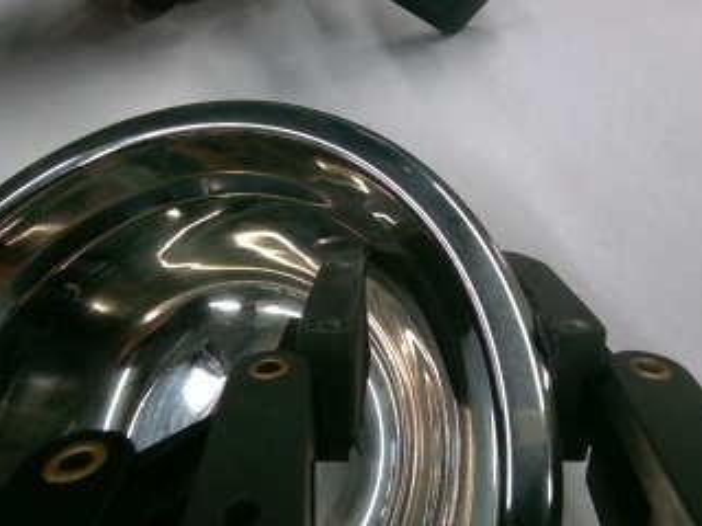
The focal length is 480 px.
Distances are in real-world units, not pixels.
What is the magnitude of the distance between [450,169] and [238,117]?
0.068 m

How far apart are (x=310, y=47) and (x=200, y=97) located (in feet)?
0.148

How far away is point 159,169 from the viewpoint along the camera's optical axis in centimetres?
10.7

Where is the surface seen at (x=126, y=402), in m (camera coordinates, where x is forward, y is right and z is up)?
(0.117, -0.053, -0.033)

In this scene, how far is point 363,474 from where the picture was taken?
9.3cm

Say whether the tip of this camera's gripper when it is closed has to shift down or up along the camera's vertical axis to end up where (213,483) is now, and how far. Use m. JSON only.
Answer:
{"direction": "down", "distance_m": 0.016}

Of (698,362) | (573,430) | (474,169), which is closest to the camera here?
(573,430)

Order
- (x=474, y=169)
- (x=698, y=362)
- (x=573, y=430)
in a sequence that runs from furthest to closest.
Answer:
(x=474, y=169)
(x=698, y=362)
(x=573, y=430)

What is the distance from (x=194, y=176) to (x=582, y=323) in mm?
85

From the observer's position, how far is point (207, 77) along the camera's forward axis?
18.7cm

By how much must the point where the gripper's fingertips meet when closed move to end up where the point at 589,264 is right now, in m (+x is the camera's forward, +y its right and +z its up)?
(0.006, 0.043, 0.006)

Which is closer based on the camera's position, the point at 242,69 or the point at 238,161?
the point at 238,161

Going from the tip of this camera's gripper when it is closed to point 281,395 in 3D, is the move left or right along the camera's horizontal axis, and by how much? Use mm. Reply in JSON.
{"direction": "left", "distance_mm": 27}

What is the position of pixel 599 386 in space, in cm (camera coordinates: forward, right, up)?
(6.7, 3.6, -1.8)

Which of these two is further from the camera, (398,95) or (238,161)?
(398,95)

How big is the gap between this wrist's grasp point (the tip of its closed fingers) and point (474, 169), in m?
0.047

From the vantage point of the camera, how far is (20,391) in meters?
0.109

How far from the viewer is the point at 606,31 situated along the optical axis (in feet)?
0.477

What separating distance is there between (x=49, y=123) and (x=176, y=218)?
0.123 metres

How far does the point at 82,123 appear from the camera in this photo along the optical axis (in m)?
0.194

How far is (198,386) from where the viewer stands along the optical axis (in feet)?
0.381

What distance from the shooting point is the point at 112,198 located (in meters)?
0.110

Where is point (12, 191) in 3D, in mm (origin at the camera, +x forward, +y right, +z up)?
(103, -69, 15)

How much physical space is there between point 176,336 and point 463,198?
0.280 feet

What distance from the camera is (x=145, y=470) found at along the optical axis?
0.062 m

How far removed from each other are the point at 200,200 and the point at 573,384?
0.088 m

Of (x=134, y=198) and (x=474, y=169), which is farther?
(x=474, y=169)
